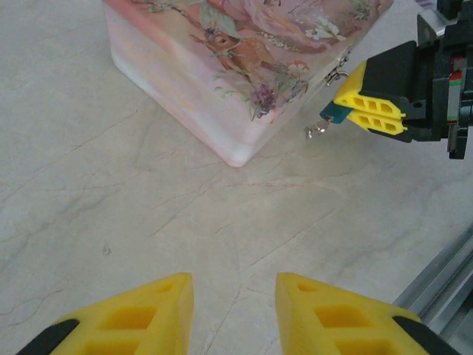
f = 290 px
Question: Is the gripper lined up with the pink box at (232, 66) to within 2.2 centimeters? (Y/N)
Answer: N

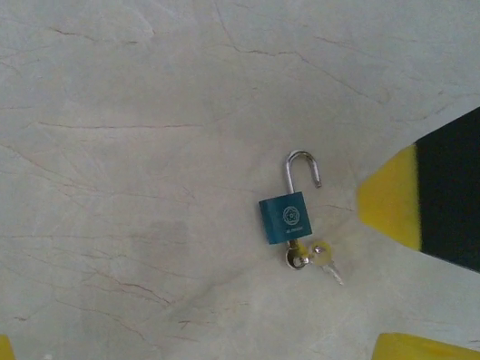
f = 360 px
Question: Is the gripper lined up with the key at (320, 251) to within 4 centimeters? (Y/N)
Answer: N

